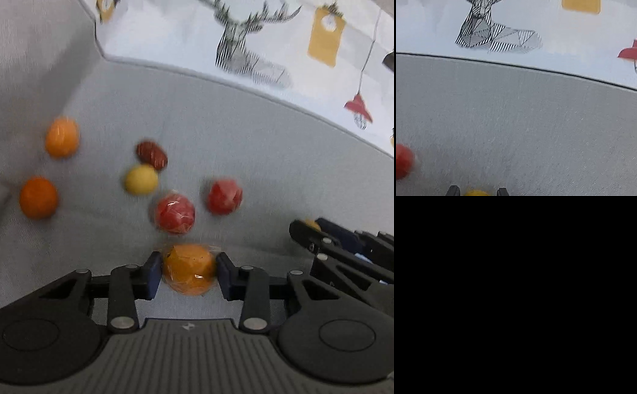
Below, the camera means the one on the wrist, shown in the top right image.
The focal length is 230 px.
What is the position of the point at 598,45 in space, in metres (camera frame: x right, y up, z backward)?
(0.120, 0.079, -0.321)

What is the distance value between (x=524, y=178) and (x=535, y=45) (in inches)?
7.74

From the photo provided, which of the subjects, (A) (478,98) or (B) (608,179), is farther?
(A) (478,98)

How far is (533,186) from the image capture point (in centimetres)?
18.4

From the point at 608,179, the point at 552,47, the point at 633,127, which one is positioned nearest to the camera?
the point at 608,179

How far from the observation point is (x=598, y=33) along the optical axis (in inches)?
12.80

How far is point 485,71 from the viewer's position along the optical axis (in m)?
0.287

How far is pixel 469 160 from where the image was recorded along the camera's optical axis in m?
0.199

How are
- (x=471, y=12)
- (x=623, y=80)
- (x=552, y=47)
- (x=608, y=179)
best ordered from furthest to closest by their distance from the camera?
(x=471, y=12), (x=552, y=47), (x=623, y=80), (x=608, y=179)

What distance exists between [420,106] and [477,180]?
0.365ft

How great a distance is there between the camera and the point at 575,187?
183 millimetres

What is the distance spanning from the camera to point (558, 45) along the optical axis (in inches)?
12.76

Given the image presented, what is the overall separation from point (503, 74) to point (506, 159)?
116mm

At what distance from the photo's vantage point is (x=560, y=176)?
0.191 metres

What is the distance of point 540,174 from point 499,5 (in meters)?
0.271

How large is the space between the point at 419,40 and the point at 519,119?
214 millimetres

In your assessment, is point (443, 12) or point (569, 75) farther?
point (443, 12)

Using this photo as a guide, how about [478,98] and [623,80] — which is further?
[623,80]

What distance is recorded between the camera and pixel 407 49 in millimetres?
322

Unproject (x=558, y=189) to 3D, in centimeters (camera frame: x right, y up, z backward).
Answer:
(3.6, -7.4, -18.2)

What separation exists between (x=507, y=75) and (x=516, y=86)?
0.023 metres

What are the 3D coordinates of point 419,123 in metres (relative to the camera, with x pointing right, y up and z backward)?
(-0.099, -0.024, -0.227)

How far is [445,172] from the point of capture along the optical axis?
189 mm
